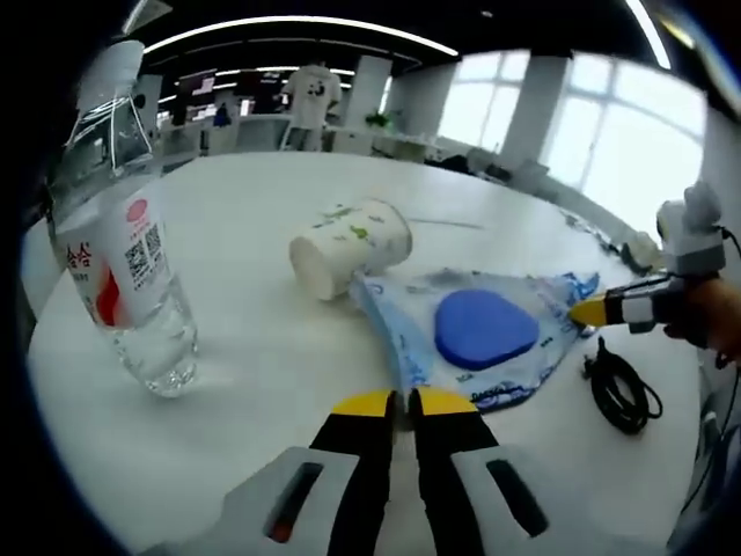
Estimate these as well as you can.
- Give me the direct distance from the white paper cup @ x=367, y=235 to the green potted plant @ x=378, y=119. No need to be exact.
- 142 inches
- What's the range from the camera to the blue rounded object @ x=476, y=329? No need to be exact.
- 7 inches
